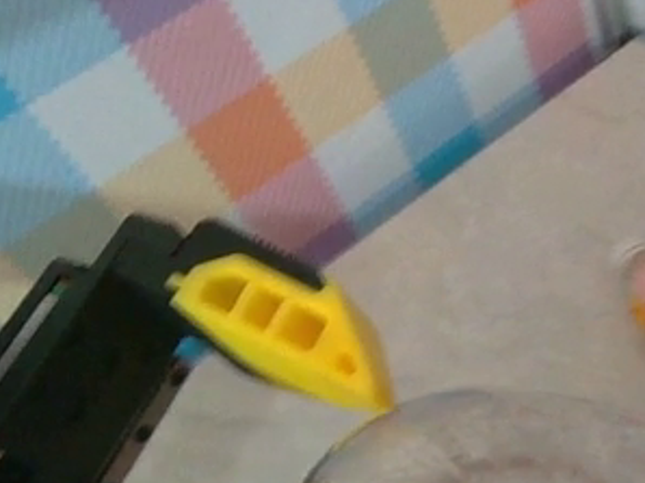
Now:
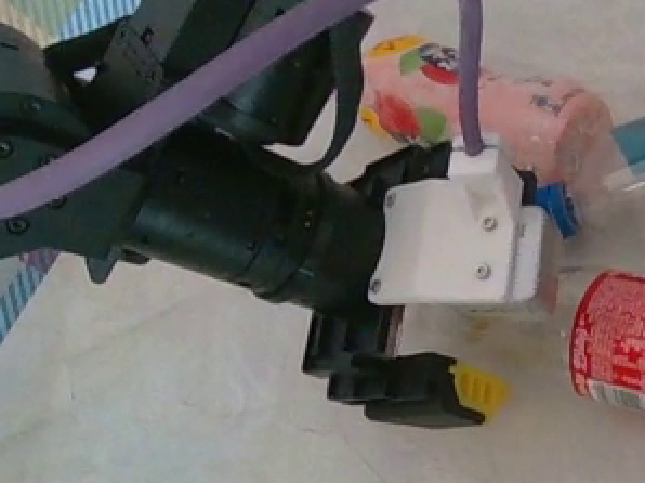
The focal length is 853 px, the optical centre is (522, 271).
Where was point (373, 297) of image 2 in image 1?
moved
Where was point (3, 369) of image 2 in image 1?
hidden
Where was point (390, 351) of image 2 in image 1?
moved
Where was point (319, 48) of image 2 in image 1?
moved
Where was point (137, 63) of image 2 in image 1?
moved
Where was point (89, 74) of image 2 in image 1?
moved
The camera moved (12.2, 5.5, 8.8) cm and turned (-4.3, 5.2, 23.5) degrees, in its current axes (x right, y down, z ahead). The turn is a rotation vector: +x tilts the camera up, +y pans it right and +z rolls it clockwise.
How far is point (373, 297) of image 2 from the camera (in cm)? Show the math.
Same point in image 1: it moved, so can't triangulate
Depth by eye: about 36.0 cm
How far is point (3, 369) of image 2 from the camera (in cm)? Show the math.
Same point in image 1: hidden, so can't triangulate
Depth by eye: about 66.0 cm
